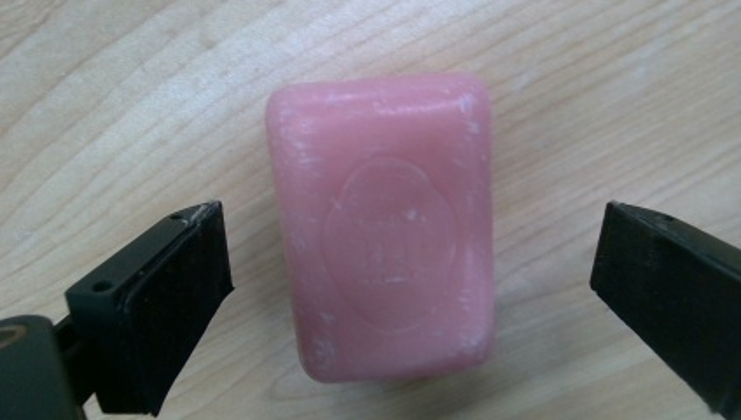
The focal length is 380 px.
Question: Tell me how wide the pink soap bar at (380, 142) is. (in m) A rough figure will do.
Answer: Around 0.05 m across.

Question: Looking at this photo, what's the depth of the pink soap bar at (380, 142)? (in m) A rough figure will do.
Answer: It's about 0.08 m away.

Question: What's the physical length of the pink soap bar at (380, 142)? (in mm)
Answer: Maybe 74 mm.

